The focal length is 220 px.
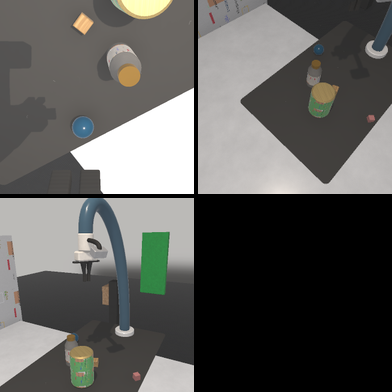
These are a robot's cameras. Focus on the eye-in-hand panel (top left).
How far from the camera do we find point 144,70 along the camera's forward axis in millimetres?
419

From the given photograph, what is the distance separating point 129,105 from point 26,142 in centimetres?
23.2

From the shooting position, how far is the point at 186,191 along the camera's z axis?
0.56 metres

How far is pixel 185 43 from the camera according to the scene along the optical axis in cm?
40.0

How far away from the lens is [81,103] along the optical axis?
444mm

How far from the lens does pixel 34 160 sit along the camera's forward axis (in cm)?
50.2

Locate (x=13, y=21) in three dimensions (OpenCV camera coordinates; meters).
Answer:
(-0.141, -0.127, 0.373)

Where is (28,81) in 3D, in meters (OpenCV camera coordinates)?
(-0.128, -0.030, 0.420)

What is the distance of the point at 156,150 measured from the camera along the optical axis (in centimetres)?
50.2

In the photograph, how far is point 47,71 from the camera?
41.3cm

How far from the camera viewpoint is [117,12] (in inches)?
14.69

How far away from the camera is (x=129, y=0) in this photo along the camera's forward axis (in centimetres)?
26.4

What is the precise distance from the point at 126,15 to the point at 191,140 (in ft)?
1.00

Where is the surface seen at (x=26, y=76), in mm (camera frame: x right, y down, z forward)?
(-132, -39, 416)
